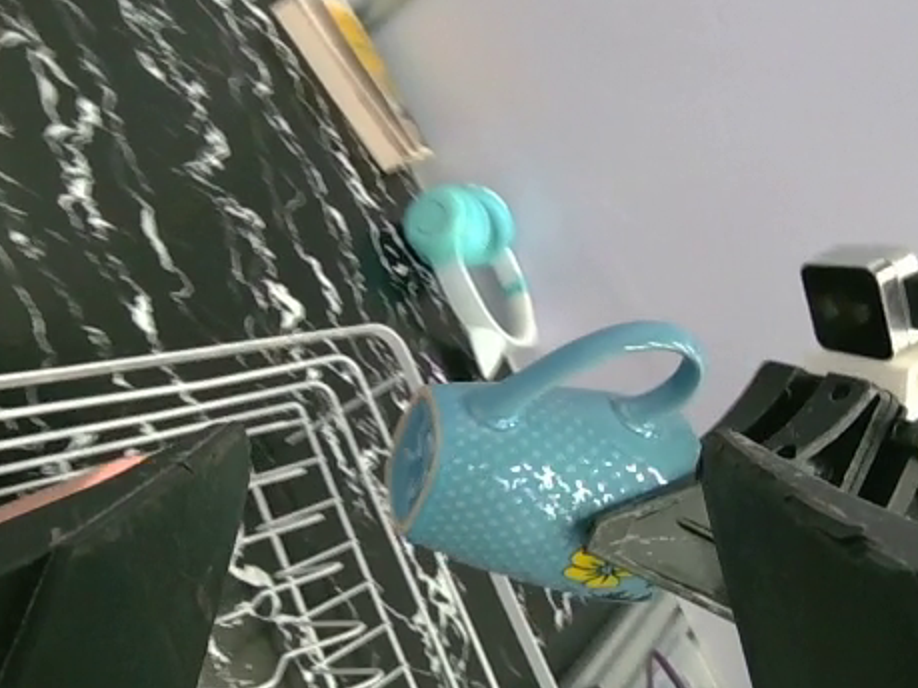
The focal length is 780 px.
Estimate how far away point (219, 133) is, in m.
0.643
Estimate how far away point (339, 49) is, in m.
0.789
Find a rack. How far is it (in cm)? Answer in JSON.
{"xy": [353, 675], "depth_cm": 50.7}
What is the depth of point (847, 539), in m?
0.092
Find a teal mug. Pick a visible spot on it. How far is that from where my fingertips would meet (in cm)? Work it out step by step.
Where the fingertips would meet: at (476, 444), depth ~ 14.9 cm
Teal mug: at (505, 471), depth ~ 27.3 cm
Forward = object depth - fingertip depth = 27.3 - 14.9 = 12.4 cm
Right of the fingertips ~ 0.8 cm
Down from the fingertips ~ 2.5 cm
Straight-line distance = sqrt(forward**2 + right**2 + down**2) = sqrt(12.4**2 + 0.8**2 + 2.5**2) = 12.7 cm
